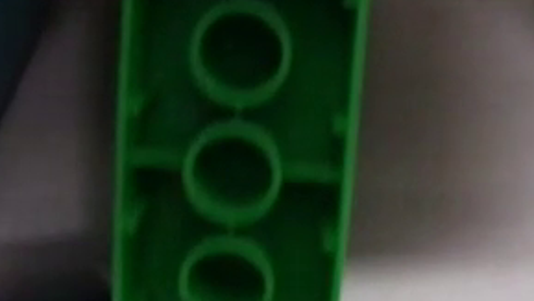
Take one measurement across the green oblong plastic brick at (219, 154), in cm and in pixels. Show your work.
Physical size ≈ 2.9 cm
Edges: (120, 146), (353, 167)
Size in the image = √((353 − 120)² + (167 − 146)²) = 234 px
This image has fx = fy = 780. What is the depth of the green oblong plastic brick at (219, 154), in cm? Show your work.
Depth = focal length × physical size / size in the image = 780 × 2.9 / 234 = 9.7 cm
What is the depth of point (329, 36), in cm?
10.0
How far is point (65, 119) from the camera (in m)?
0.118
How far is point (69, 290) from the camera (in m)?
0.120
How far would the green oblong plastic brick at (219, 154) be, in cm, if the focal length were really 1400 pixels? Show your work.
Depth = focal length × physical size / size in the image = 1400 × 2.9 / 234 = 17.4 cm
